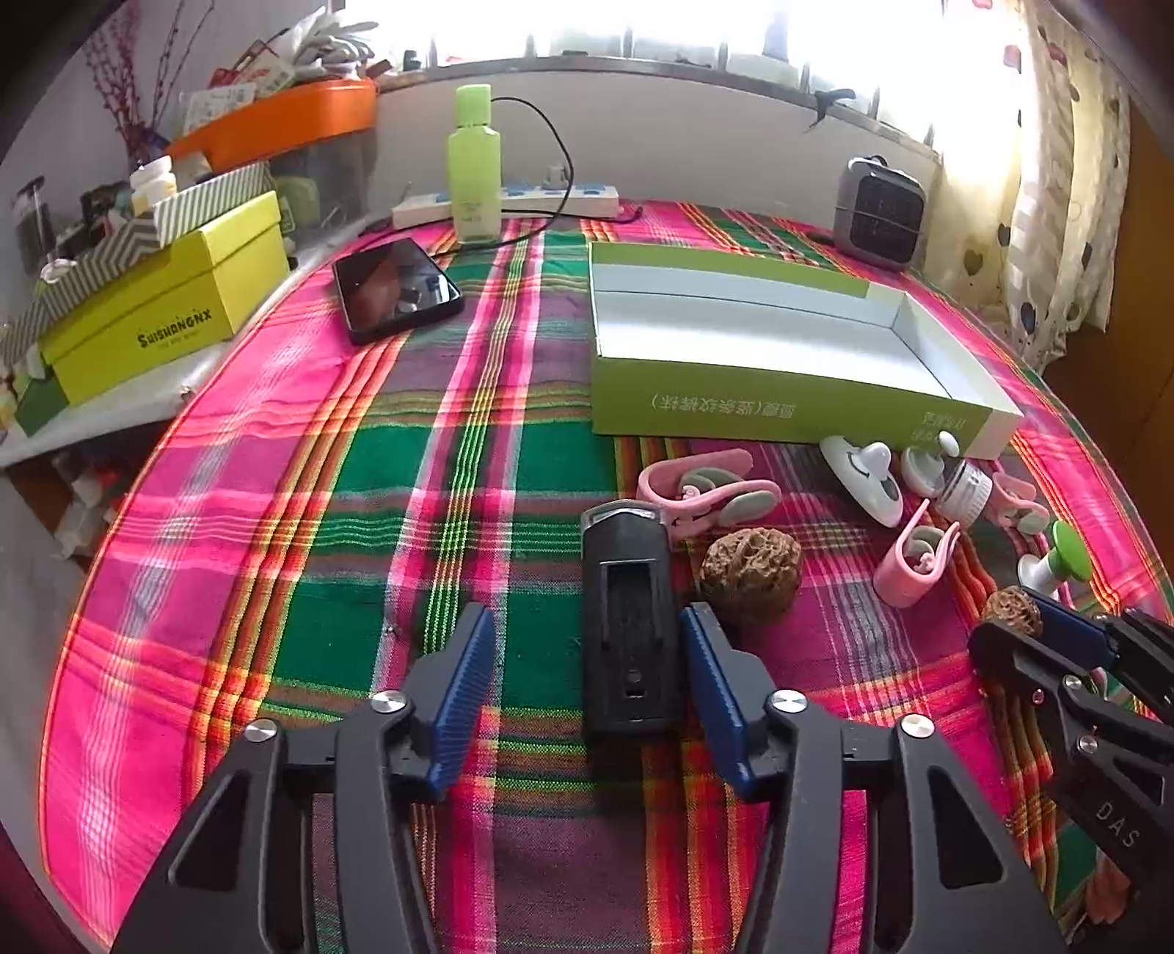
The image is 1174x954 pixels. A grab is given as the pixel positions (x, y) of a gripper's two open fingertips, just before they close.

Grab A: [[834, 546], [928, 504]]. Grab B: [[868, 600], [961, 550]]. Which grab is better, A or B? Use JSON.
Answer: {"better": "B", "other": "slips"}

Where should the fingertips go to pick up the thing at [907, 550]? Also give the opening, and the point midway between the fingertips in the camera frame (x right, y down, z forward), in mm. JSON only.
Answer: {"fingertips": [[878, 611], [933, 520]], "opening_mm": 63, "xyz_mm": [122, 23, 137]}

